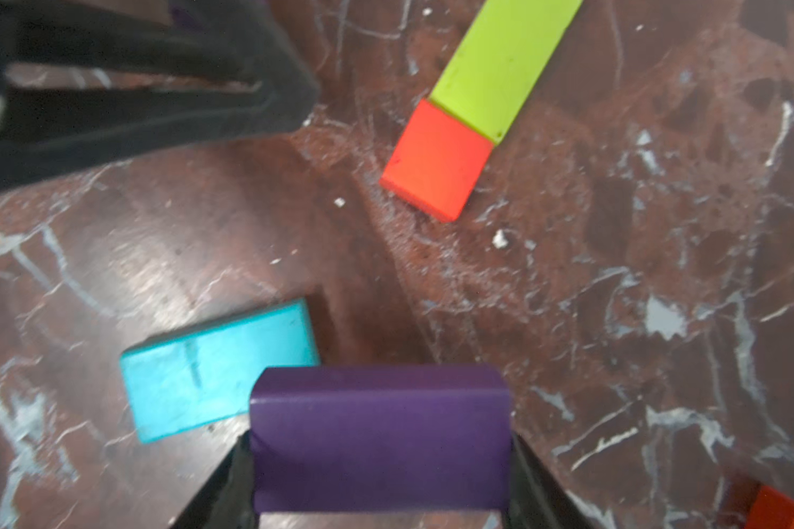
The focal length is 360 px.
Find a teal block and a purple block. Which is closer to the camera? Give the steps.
Teal block: at (216, 369), depth ~ 12.0 cm
Purple block: at (379, 440), depth ~ 8.3 cm
Depths: 8.3 < 12.0
Closer: purple block
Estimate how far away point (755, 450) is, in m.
0.156
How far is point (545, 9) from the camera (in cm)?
12.8
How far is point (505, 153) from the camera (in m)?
0.143
